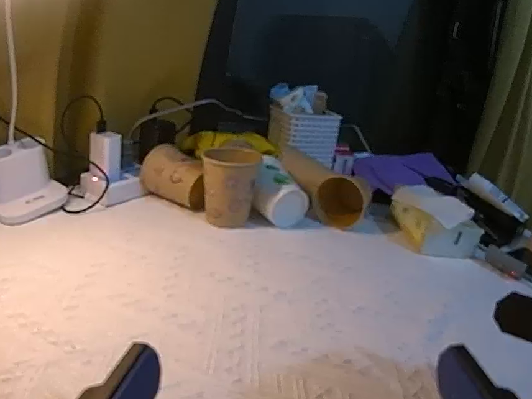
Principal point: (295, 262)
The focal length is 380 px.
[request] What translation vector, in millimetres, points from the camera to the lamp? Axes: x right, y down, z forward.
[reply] [-346, -74, 393]
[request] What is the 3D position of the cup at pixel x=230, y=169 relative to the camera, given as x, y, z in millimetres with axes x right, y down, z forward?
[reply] [-71, -88, 409]
